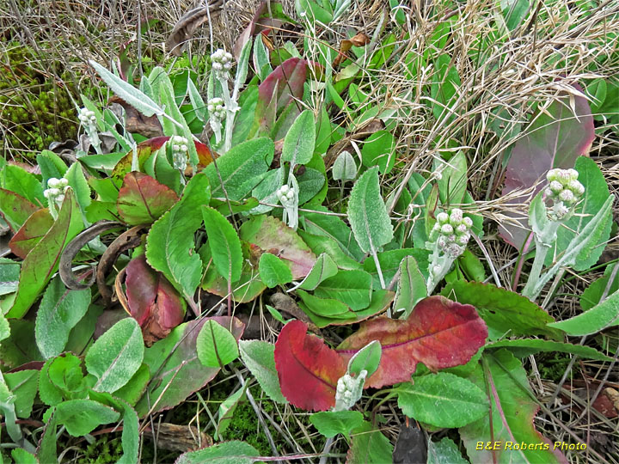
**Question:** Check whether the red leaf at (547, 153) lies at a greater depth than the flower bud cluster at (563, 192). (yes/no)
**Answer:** Yes

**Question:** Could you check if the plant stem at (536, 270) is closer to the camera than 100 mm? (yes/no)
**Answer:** No

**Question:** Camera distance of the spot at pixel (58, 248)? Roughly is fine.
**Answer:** 311 mm

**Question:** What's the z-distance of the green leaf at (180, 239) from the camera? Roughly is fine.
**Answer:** 331 mm

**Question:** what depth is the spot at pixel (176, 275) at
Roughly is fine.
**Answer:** 323 mm

